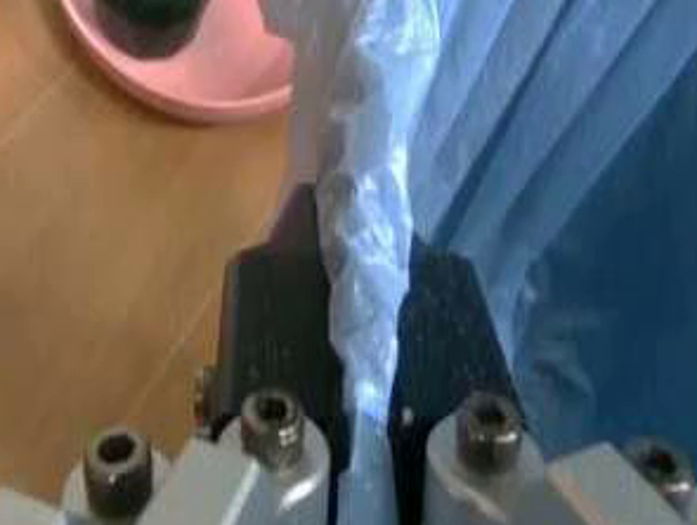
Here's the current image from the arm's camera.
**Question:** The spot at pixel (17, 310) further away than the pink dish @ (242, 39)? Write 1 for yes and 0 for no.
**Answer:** 0

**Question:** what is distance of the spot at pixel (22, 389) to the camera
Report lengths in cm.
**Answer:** roughly 40 centimetres

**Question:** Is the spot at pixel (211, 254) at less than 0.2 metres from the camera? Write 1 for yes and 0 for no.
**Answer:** 0

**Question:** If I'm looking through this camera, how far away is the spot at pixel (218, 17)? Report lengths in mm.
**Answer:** roughly 514 millimetres

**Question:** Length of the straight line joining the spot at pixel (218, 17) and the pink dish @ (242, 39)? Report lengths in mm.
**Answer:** roughly 20 millimetres

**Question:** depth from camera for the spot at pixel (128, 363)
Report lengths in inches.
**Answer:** roughly 16 inches

